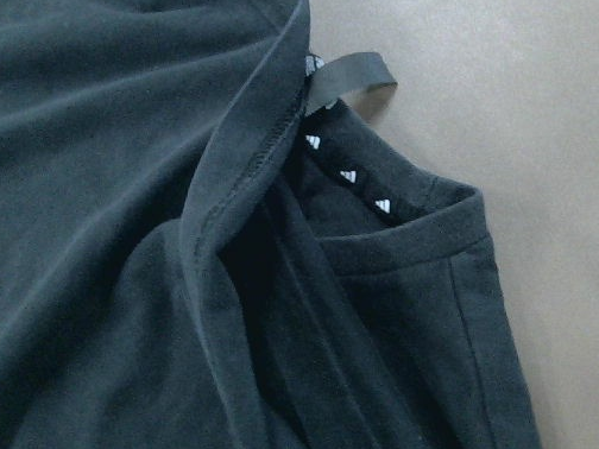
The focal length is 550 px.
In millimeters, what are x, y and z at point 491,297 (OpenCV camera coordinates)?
(63, 24, 177)

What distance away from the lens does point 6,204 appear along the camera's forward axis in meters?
0.253

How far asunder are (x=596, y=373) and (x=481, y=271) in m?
0.049

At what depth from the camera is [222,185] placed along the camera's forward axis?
19.3 centimetres

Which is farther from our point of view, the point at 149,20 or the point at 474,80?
the point at 149,20

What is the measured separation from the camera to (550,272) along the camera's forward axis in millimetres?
185

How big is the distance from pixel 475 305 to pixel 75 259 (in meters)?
0.153

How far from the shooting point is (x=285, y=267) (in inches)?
7.75

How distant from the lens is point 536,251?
18.8 centimetres

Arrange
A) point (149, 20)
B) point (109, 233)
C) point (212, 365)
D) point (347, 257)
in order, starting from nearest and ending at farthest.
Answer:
point (212, 365)
point (347, 257)
point (109, 233)
point (149, 20)

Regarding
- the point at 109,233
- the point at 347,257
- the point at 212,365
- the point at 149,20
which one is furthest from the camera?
the point at 149,20

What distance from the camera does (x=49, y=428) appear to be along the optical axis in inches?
8.68

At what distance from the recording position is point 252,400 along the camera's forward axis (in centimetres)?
17.0

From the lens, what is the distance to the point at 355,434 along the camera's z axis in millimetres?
174

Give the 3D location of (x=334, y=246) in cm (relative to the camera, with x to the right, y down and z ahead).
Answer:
(1.3, 0.8, 20.0)

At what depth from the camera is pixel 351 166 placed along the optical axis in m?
0.210

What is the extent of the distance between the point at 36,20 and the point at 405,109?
0.185 m

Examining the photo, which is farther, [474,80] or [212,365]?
[474,80]

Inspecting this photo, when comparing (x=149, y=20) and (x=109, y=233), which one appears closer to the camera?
(x=109, y=233)

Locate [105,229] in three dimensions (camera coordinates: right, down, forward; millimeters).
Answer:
(-76, 2, 220)

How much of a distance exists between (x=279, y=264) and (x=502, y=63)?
11.4 cm

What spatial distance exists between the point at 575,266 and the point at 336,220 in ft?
0.280

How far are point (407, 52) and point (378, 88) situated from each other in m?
0.019
